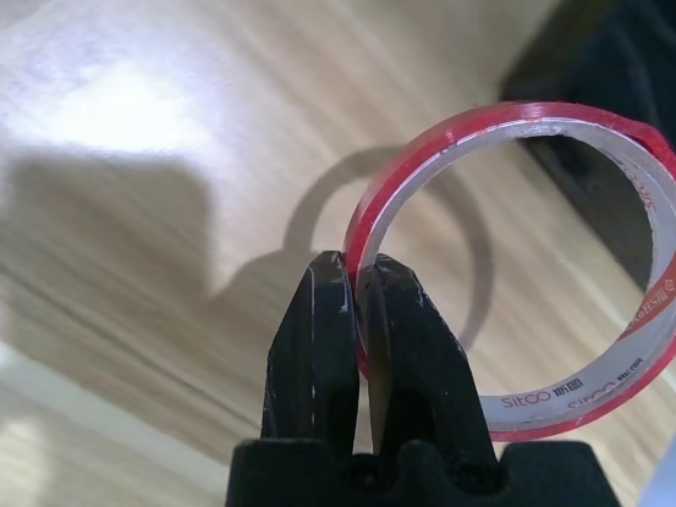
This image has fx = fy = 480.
Q: Could you estimate how far the spot at x=81, y=299 is from the camera?
A: 13.1 cm
Q: Is the spot at x=329, y=247 nearer the camera than the spot at x=523, y=381, or is it the reverse?
A: the spot at x=329, y=247
Q: How far back from the lens is the spot at x=131, y=380?
A: 13.8 cm
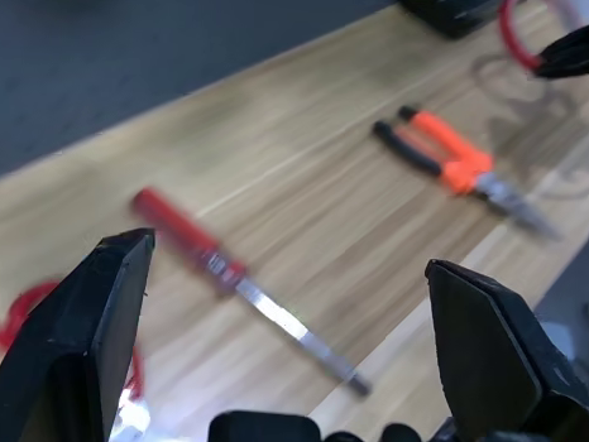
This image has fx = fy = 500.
Q: Could you estimate how far the spot at x=84, y=331 is from the camera?
A: 8.2 cm
Q: Is the pliers at x=455, y=161 nearer the camera than the spot at x=220, y=350, or is it the reverse?
A: the spot at x=220, y=350
Q: How far back from the lens is the spot at x=78, y=322?
A: 8.3 cm
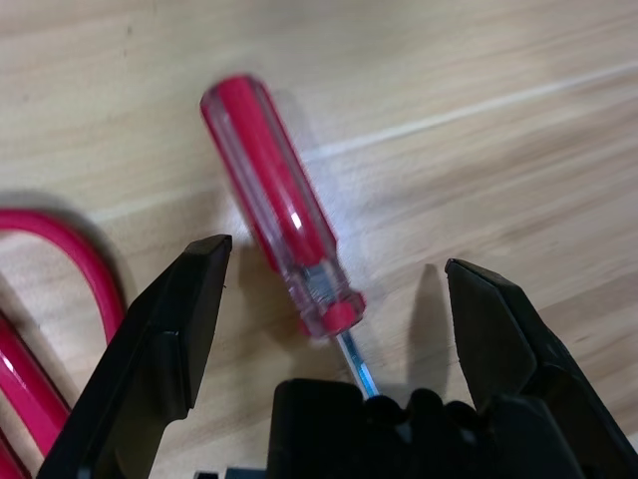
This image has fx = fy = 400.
Q: Could you estimate how far the slim red-handled screwdriver at x=280, y=211 is from the camera?
A: 11.4 cm
Q: How far back from the lens is the spot at x=96, y=45?
A: 13.7 cm
